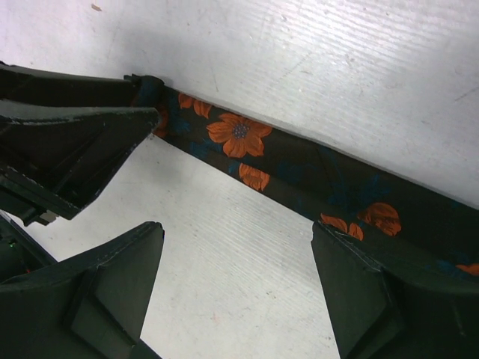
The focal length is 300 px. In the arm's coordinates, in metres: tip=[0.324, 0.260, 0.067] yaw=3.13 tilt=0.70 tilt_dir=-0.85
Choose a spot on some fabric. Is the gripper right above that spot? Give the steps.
Fabric: at (322, 183)
Spot straight below the gripper: (275, 179)
Gap right in the image ≈ 0.031 m
Gap up in the image ≈ 0.003 m
Image right, in the arm's axes = (cos(yaw), sin(yaw)) = (cos(3.13), sin(3.13)) = (-1.000, 0.012)
Image up, in the arm's axes = (-sin(yaw), cos(yaw)) = (-0.012, -1.000)
Move = gap right × image right + gap up × image up = 0.031 × (-1.000, 0.012) + 0.003 × (-0.012, -1.000) = (-0.031, -0.003) m
Goal = tip + move = (0.324, 0.260) + (-0.031, -0.003) = (0.293, 0.257) m
Length of the move = √((-0.031)² + (-0.003)²) = 0.031 m
Lined up (within 0.02 m)? 0.031 ≥ 0.02, so no
